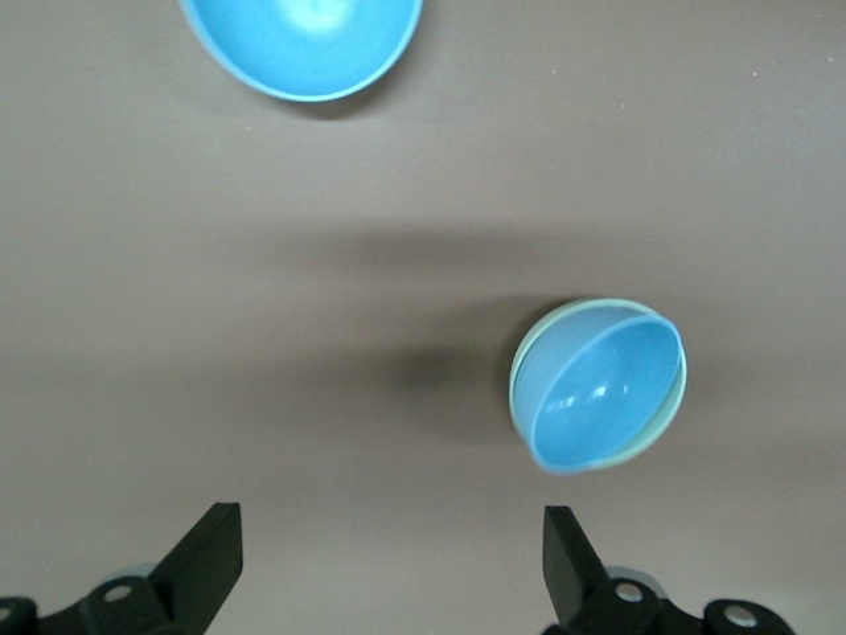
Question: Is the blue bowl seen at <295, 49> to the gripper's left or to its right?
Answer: Left.

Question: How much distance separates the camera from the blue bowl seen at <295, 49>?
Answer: Approx. 329 millimetres.

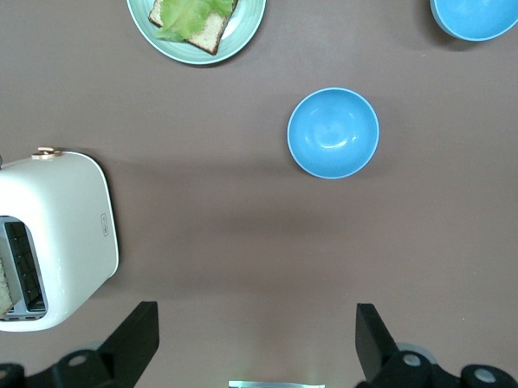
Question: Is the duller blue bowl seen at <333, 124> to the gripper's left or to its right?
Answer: Right.

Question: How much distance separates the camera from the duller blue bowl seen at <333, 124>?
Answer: Approx. 525 millimetres.

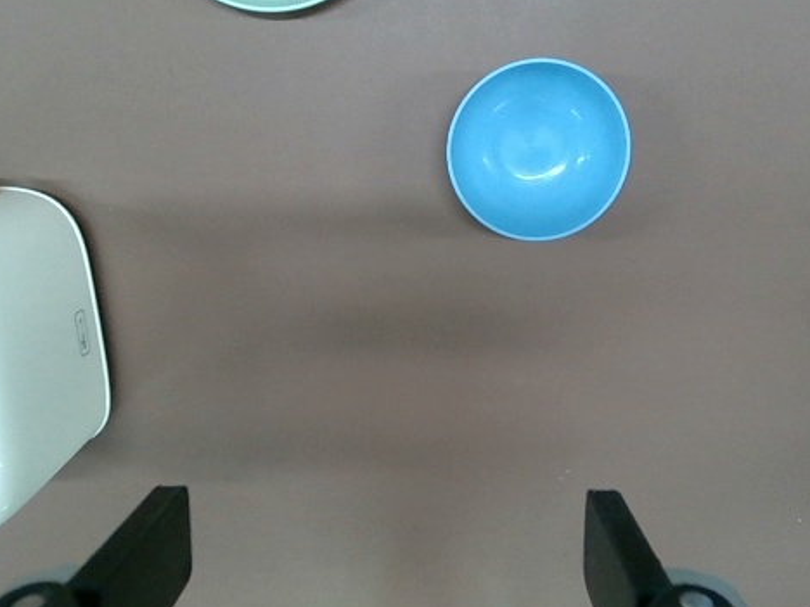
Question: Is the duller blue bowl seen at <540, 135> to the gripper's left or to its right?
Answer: Right.

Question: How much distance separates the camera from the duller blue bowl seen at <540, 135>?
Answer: Approx. 526 millimetres.

